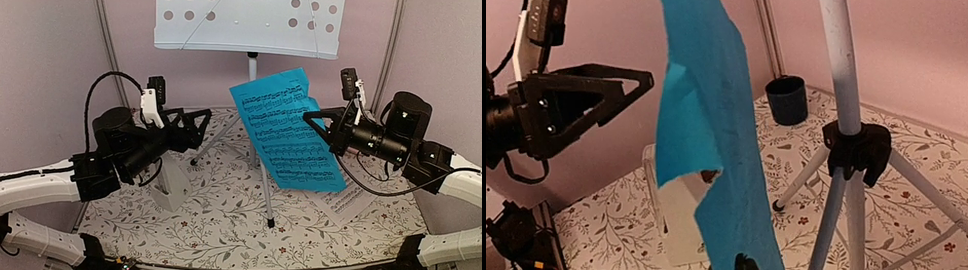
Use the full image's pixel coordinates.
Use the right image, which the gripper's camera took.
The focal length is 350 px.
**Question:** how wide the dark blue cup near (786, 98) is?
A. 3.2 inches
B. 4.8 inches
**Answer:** A

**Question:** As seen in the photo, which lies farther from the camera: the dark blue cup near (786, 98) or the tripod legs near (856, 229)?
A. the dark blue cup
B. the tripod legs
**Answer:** A

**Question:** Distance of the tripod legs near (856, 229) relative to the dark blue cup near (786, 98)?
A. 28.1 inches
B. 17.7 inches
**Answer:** B

